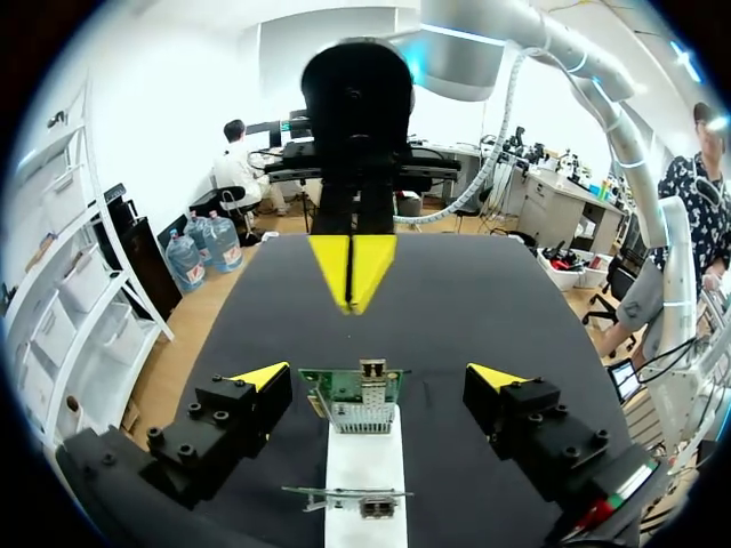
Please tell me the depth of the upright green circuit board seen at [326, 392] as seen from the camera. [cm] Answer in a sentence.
I'd say 15.6 centimeters.
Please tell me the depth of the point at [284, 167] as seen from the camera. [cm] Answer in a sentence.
I'd say 15.1 centimeters.
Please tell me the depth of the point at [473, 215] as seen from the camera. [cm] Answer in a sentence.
I'd say 176.2 centimeters.
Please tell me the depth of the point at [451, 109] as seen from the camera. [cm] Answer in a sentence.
I'd say 217.5 centimeters.
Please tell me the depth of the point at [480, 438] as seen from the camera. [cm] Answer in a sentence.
I'd say 21.9 centimeters.
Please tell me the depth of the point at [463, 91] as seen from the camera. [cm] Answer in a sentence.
I'd say 17.1 centimeters.
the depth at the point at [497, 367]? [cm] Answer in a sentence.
I'd estimate 29.7 centimeters.
